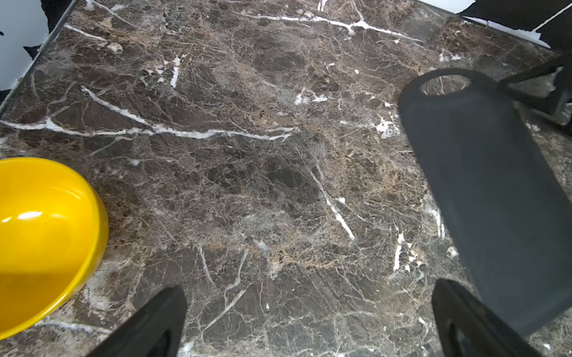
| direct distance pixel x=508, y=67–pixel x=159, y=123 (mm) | 543 |
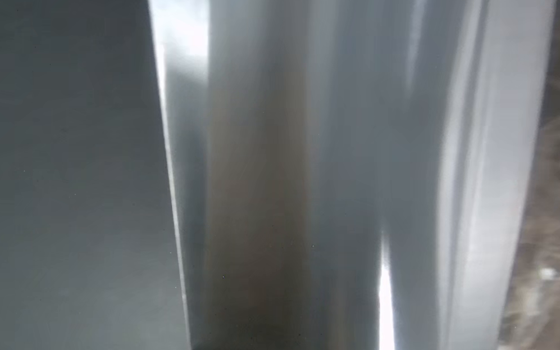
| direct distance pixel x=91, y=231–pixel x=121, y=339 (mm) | 41 |
